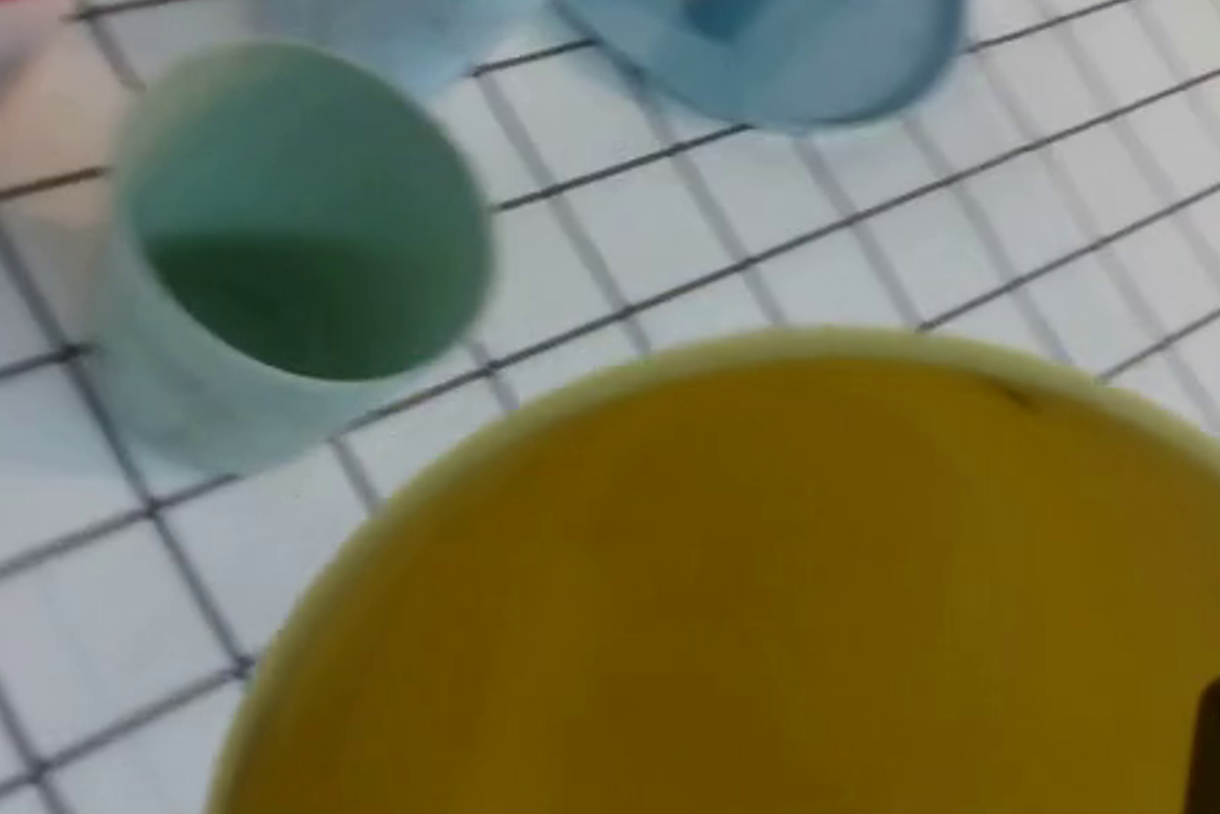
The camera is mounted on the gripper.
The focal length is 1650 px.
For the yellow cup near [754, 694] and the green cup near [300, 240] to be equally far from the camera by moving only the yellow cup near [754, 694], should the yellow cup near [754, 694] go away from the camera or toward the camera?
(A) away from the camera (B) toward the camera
(A)
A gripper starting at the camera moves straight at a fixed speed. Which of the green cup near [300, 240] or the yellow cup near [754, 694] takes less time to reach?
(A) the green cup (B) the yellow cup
(B)
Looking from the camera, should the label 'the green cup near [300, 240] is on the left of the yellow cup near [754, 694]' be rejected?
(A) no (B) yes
(A)
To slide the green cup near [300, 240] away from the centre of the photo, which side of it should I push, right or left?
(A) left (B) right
(B)
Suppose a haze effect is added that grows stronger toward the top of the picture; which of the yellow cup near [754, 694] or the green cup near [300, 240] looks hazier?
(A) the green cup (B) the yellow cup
(A)
